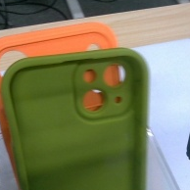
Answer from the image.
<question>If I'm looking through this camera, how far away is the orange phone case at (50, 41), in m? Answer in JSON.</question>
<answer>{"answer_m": 0.117}</answer>
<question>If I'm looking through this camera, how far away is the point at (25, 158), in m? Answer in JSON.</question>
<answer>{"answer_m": 0.118}</answer>
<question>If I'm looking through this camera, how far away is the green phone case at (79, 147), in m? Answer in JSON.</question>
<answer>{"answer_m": 0.125}</answer>
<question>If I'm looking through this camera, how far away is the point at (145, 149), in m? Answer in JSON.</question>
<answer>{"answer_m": 0.133}</answer>
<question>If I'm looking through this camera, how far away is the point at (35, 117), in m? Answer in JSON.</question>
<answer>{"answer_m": 0.115}</answer>
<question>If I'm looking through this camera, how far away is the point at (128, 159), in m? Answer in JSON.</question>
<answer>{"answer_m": 0.136}</answer>
